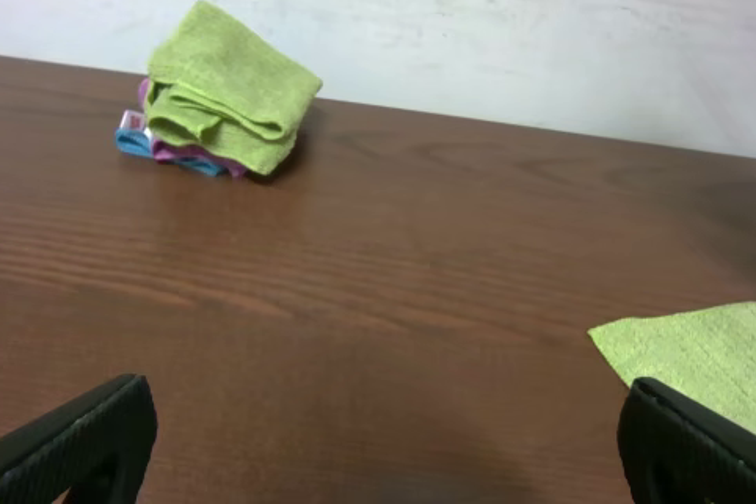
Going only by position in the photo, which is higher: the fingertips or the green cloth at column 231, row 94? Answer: the green cloth at column 231, row 94
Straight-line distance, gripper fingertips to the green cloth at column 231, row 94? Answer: 0.359 metres
